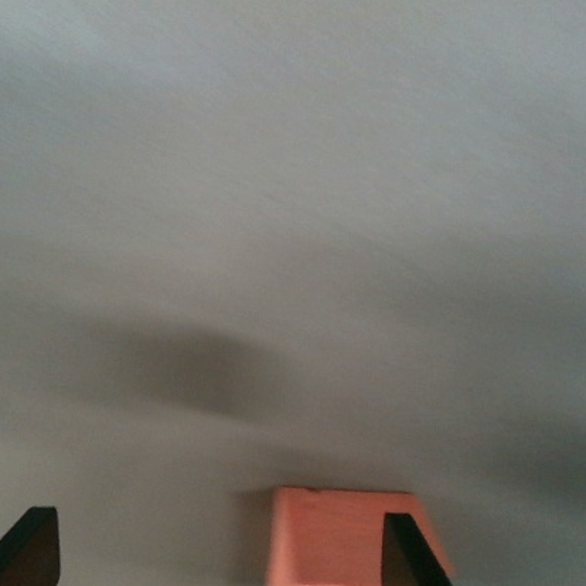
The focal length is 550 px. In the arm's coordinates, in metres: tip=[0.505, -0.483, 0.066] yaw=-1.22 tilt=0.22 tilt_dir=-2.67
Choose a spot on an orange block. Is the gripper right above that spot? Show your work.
Orange block: at (344, 576)
Spot straight below the gripper: (227, 430)
Error right in the image ~ 0.041 m
Error up in the image ~ -0.031 m
Image right, in the arm's axes = (cos(yaw), sin(yaw)) = (cos(-1.22), sin(-1.22)) = (0.344, -0.939)
Image up, in the arm's axes = (-sin(yaw), cos(yaw)) = (0.939, 0.344)
Move = error right * image right + error up * image up = 0.041 * (0.344, -0.939) + (-0.031) * (0.939, 0.344) = (-0.015, -0.049) m
Target = tip + move = (0.505, -0.483) + (-0.015, -0.049) = (0.490, -0.532) m
Length of the move = sqrt((-0.015)**2 + (-0.049)**2) = 0.051 m
Lined up (within 0.02 m)? 0.051 >= 0.02, so no
